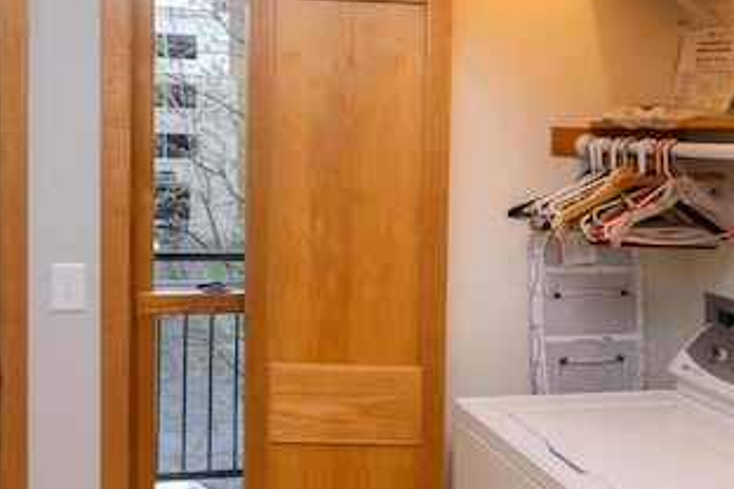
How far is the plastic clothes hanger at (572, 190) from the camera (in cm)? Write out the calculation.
Endpoints: (593, 134), (514, 220)
Actual span: about 28.8 cm
Span in the image = sqrt((593 - 514)^2 + (220 - 134)^2) = 117 px
Focal length: about 930 px
Distance = focal length * actual span / span in the image = 930 * 28.8 / 117 = 228.9 cm
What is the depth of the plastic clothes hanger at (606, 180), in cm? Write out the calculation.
Endpoints: (553, 214), (667, 157)
Actual span: about 30.1 cm
Span in the image = sqrt((667 - 553)^2 + (214 - 157)^2) = 127 px
Distance = focal length * actual span / span in the image = 930 * 30.1 / 127 = 220.4 cm
